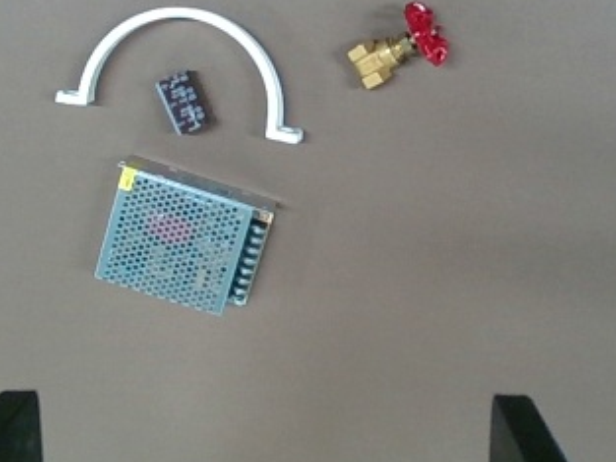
How far into the scene is the smaller dark capacitor at (185, 99), counting from the camera? Report lengths in centimeters. Round it. Digits only.
60
Estimate the distance from the camera to point (150, 24). Report lengths in centimeters. Round it. Digits only.
61
Point (550, 264) is how far from the camera? Report lengths in centimeters. Round it. Digits only.
65
Using depth, how far is point (506, 286) from the smaller dark capacitor at (185, 99)? Report lengths in centimeters. Round it. Digits only.
31
